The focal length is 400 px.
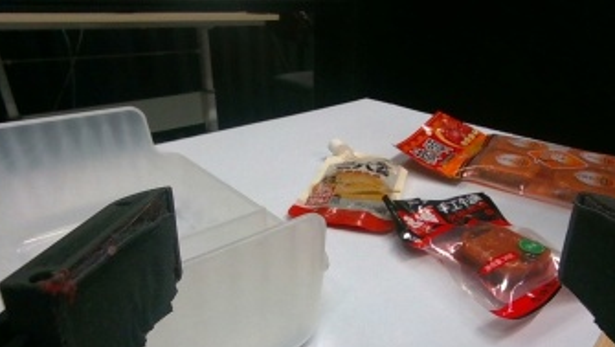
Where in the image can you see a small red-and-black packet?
(485,246)

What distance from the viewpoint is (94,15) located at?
1.112 meters

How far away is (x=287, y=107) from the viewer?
9.184ft

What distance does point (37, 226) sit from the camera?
0.307 metres

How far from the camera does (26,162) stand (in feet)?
0.968

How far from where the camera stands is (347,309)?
24.5 cm

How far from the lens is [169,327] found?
0.485ft

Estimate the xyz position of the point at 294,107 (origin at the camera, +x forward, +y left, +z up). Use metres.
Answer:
(2.847, 0.085, 0.466)

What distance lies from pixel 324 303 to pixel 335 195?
13.1 cm

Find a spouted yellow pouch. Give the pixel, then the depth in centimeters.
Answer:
[353,186], 37.7 centimeters

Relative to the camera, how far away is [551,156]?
1.445 feet

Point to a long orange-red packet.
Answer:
[540,164]

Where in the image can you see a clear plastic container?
(246, 292)

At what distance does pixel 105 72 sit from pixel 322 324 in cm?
188.7

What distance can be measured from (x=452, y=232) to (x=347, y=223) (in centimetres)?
8.4

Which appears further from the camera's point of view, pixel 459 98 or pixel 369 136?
pixel 459 98

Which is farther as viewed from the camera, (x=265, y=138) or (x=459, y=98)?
(x=459, y=98)

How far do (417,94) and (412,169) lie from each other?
40.84 inches

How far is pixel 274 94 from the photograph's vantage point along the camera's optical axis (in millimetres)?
2694

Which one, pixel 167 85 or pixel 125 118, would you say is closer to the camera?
pixel 125 118

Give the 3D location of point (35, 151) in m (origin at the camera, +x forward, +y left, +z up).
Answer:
(0.297, 0.195, 0.016)
